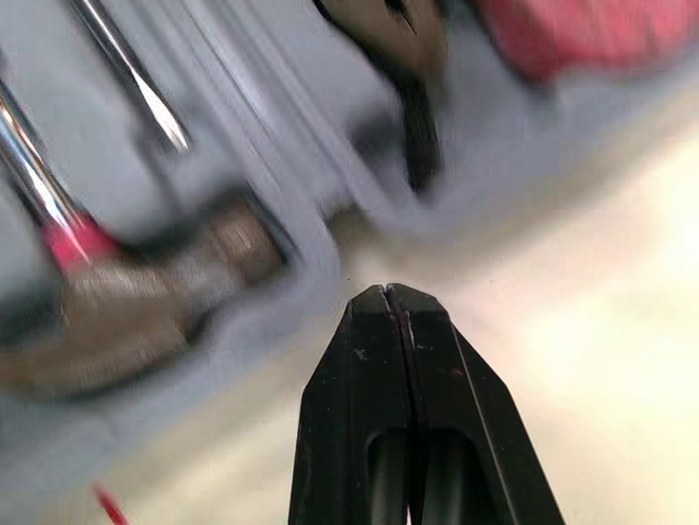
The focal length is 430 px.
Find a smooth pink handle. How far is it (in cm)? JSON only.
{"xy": [83, 243], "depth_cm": 9.6}
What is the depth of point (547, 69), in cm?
10.3
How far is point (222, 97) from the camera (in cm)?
9.6
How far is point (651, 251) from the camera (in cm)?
11.2
